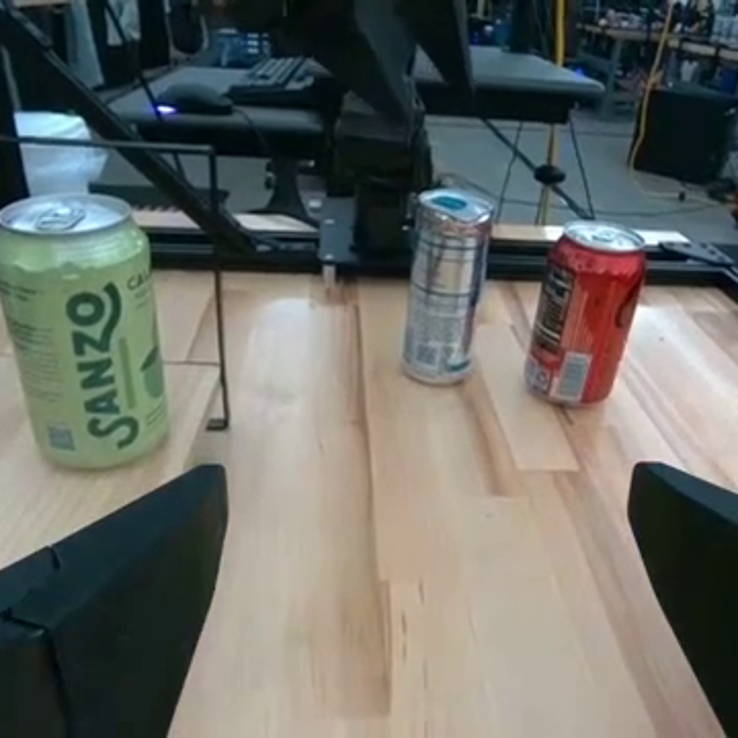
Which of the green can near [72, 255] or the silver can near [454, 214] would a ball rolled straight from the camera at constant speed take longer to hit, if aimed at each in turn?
the silver can
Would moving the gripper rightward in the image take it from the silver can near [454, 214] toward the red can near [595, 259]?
yes
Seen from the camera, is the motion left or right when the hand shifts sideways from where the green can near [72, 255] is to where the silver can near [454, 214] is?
right
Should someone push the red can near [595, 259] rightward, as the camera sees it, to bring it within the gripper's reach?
no
